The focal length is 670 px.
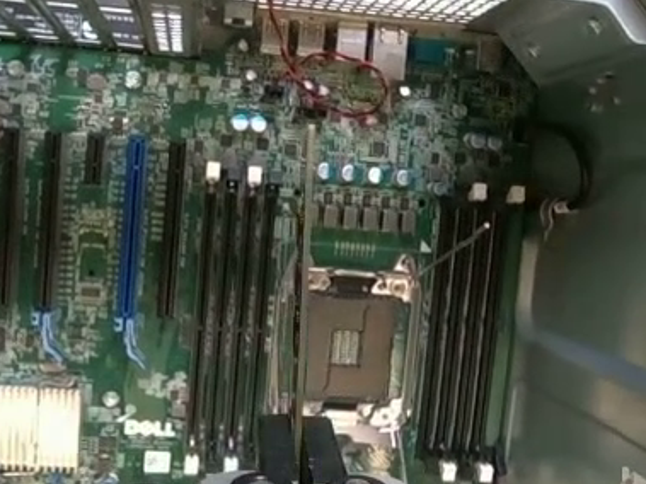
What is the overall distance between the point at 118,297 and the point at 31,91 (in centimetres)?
11.3

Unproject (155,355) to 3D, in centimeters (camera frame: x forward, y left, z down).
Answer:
(34.3, 8.7, 5.9)

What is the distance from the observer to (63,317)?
0.333 meters

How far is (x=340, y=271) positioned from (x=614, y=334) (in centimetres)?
12.9

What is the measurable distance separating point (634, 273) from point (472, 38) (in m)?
0.138

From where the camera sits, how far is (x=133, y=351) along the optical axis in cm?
33.4

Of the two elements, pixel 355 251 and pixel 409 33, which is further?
pixel 355 251

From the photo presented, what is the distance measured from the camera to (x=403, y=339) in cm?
37.1

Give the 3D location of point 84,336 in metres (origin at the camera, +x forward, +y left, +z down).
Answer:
(0.335, 0.123, 0.049)

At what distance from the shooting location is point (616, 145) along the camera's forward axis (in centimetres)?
30.6

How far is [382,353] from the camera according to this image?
1.205 feet

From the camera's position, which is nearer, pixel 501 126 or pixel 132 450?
pixel 132 450

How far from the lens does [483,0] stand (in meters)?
0.282

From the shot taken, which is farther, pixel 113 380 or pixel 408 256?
pixel 408 256

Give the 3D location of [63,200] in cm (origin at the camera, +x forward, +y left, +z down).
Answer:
(32.8, 13.1, -2.1)

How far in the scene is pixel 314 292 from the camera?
13.98 inches

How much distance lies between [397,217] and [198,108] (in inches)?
4.66

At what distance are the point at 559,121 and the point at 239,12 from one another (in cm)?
16.7

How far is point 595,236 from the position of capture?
0.320 metres

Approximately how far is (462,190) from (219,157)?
13.0 cm

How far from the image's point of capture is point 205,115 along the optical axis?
13.34 inches
